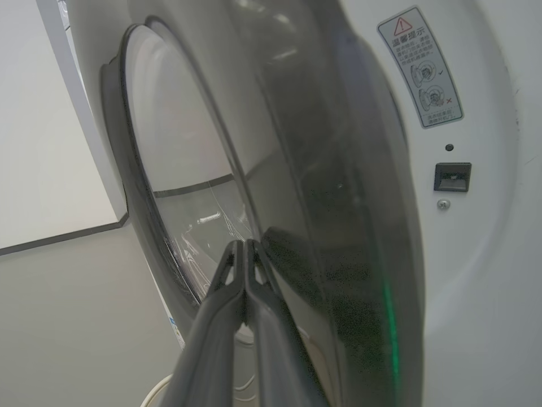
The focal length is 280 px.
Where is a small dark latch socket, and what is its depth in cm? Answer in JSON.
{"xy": [452, 176], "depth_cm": 16.6}
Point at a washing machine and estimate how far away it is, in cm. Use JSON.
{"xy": [495, 254], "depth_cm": 16.3}
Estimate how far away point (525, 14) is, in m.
0.113
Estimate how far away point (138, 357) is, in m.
0.626
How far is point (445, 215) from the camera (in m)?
0.177
